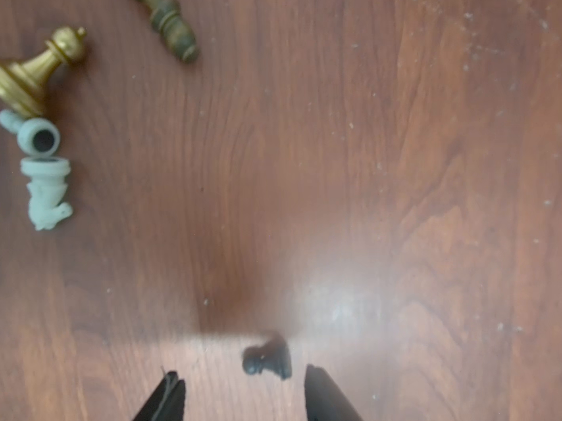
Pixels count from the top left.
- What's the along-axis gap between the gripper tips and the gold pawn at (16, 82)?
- Approx. 5.6 centimetres.
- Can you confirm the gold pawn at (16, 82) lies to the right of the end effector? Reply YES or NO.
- NO.
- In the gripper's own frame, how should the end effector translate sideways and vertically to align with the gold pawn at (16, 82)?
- Left: 9.3 centimetres / up: 8.7 centimetres.
